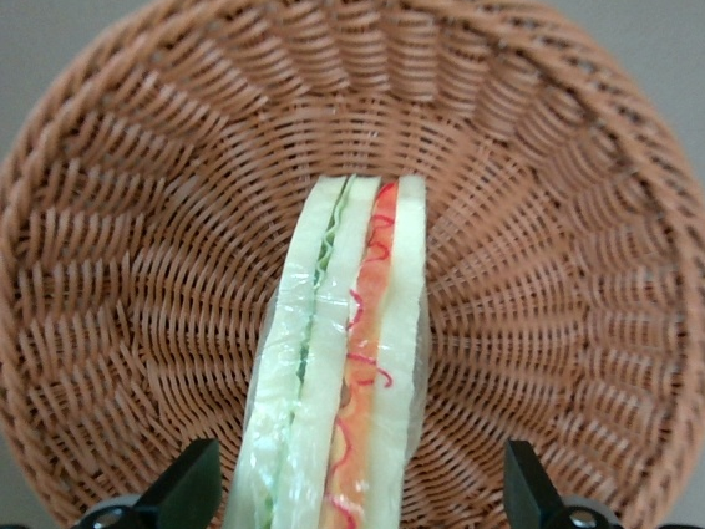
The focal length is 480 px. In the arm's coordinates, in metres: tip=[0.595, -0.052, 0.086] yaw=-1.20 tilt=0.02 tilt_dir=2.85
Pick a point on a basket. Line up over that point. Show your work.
Basket: pixel (162, 168)
Where the gripper would land: (366, 447)
Offset right in the image ≈ -0.093 m
Offset up in the image ≈ 0.097 m
Image right, in the arm's axes = (cos(yaw), sin(yaw)) = (cos(-1.20), sin(-1.20)) = (0.362, -0.932)
Image up, in the arm's axes = (-sin(yaw), cos(yaw)) = (0.932, 0.362)
Move = offset right · image right + offset up · image up = -0.093 · (0.362, -0.932) + 0.097 · (0.932, 0.362) = (0.057, 0.122) m
New position = tip + move = (0.595, -0.052) + (0.057, 0.122) = (0.652, 0.070) m
Length of the move = √(0.057² + 0.122²) = 0.135 m
Lined up before moving (within 0.02 m)? 0.135 ≥ 0.02, so no
